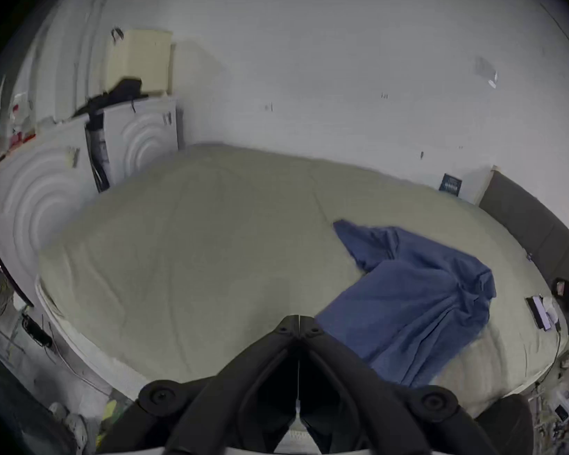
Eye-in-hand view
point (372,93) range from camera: 86.4 centimeters
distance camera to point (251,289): 32.2 centimeters
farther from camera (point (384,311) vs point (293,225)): Point (293,225)
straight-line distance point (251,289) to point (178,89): 143.7 centimeters
